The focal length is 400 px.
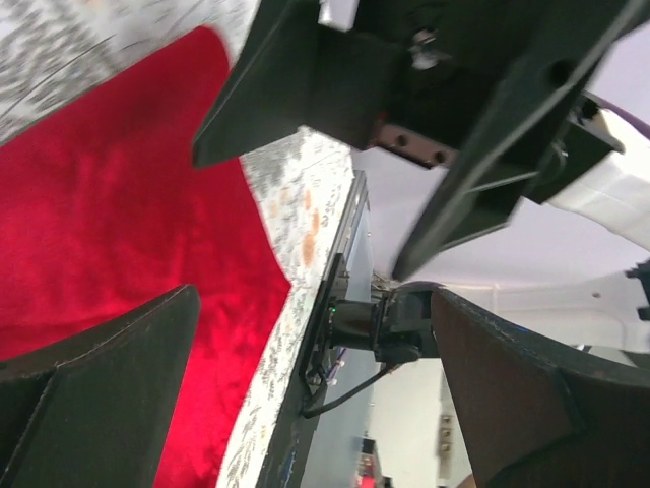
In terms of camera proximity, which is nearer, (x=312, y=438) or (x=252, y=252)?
(x=252, y=252)

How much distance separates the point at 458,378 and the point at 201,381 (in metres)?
0.186

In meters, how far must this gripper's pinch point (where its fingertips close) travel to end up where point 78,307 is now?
0.100

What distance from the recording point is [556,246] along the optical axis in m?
0.710

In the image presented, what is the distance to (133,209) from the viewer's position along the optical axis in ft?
0.629

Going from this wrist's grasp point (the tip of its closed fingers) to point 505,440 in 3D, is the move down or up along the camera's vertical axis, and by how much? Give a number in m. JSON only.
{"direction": "down", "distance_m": 0.026}

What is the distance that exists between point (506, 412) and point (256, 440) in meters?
0.300

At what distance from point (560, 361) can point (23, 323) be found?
16.9 cm

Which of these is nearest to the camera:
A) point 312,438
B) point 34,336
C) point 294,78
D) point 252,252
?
point 34,336

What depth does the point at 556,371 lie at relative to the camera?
73 millimetres

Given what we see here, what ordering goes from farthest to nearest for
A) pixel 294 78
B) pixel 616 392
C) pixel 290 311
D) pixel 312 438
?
pixel 312 438
pixel 290 311
pixel 294 78
pixel 616 392

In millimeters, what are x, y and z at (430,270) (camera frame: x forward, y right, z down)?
(827, 235, 48)

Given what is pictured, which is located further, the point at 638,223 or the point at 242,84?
the point at 638,223

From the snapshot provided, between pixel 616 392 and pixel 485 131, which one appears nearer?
pixel 616 392

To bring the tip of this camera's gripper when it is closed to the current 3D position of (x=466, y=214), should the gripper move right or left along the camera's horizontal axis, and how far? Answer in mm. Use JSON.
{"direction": "right", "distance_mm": 58}

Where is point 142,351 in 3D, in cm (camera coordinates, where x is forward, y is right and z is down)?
(10.3, -4.5, 2.7)

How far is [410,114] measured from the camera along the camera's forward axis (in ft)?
0.598

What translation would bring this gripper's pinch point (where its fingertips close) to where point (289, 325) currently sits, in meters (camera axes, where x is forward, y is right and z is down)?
(0.258, -0.026, 0.062)

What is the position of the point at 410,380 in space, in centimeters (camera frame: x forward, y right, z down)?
(252.1, 59.6, 84.3)

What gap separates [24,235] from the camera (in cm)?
14.2

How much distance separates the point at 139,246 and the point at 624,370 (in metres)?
0.193

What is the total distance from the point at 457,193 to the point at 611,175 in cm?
19.8

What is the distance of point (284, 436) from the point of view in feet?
1.340

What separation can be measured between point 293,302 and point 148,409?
30.8 cm

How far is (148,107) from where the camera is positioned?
0.653 ft

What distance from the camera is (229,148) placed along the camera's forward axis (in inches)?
6.46

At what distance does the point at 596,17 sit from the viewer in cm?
10.9
